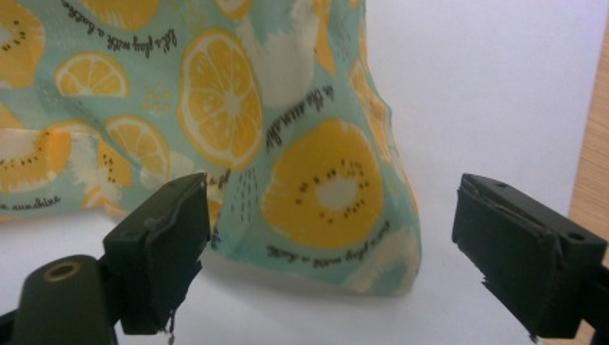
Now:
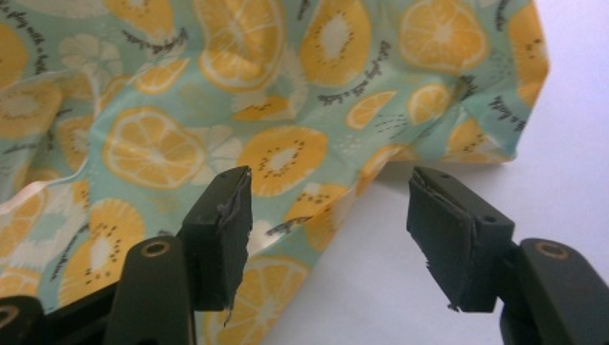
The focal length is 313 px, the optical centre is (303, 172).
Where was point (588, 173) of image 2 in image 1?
[541, 94]
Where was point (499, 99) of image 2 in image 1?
moved
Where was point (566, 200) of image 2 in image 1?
[521, 122]
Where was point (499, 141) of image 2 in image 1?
moved
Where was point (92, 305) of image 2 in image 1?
on the gripper
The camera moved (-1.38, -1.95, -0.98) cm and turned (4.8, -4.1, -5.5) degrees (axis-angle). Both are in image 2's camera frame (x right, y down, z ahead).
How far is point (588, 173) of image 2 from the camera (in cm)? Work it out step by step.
In image 1: (541, 94)
Lens distortion: small
Without the rotation = (541, 94) rotated by (-4.8, 4.1, 5.5) degrees = (580, 143)
Parallax in y = 143 - 173 = -30 px
Pixels from centre = 143 - 172 = -29 px
Depth = (focal length * move down - pixels from centre * move ahead) / parallax = (313 * (-1.95) - (-29) * (-0.98)) / (-30) = (-610.35 - 28.42) / (-30) = -638.77 / (-30) = 21.3 cm
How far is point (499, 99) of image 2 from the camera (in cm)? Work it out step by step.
In image 1: it moved, so can't triangulate
Depth: about 15.9 cm
